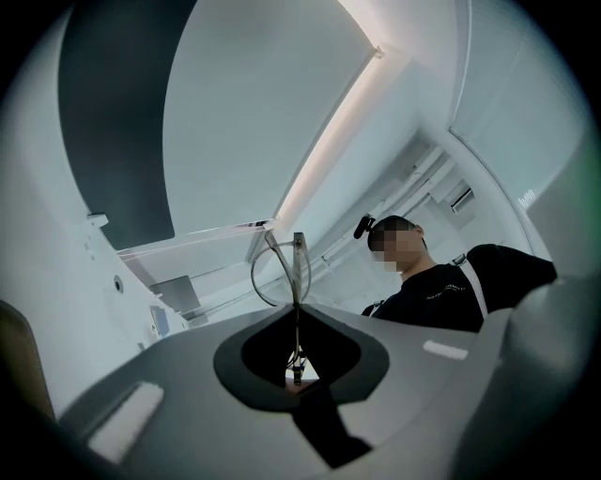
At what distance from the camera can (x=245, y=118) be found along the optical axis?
406 millimetres

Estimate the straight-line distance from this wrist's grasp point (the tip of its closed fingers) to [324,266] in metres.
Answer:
2.119

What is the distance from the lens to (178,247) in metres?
0.809

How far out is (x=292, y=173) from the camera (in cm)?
81.6

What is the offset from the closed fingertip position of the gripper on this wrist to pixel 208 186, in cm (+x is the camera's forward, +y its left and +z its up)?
(44.5, 40.0, 28.9)

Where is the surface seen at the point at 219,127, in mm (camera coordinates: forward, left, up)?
(380, 268, 388)

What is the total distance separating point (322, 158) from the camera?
74.4 centimetres

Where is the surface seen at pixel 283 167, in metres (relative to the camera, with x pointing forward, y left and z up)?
(0.728, 0.075, 0.392)

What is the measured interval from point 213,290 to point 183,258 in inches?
21.26

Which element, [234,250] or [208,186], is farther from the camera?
[234,250]

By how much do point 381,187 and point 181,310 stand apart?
231.3cm

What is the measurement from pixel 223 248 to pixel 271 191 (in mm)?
675

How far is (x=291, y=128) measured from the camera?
54.5 cm

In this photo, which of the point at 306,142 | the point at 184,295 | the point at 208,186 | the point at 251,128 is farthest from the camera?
the point at 184,295

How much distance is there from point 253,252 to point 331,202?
96.3 centimetres

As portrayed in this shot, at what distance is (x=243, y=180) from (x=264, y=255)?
93.0cm

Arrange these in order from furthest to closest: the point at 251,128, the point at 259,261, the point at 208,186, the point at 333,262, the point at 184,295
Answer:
the point at 333,262, the point at 259,261, the point at 184,295, the point at 208,186, the point at 251,128

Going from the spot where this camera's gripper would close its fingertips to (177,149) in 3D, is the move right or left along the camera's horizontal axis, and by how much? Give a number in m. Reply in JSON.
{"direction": "left", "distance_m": 0.414}

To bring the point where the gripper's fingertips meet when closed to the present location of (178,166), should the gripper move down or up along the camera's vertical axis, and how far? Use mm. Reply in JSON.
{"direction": "up", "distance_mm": 321}

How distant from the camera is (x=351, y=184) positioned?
41.87 inches

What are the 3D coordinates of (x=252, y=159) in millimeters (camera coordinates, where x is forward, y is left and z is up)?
(579, 202, 358)

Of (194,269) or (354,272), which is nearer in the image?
(194,269)

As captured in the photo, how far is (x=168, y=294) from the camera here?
651 mm

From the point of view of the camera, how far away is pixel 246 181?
665mm

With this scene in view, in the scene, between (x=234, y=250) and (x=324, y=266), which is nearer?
(x=234, y=250)

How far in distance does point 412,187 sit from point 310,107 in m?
1.301

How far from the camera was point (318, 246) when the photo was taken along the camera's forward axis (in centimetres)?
214.8
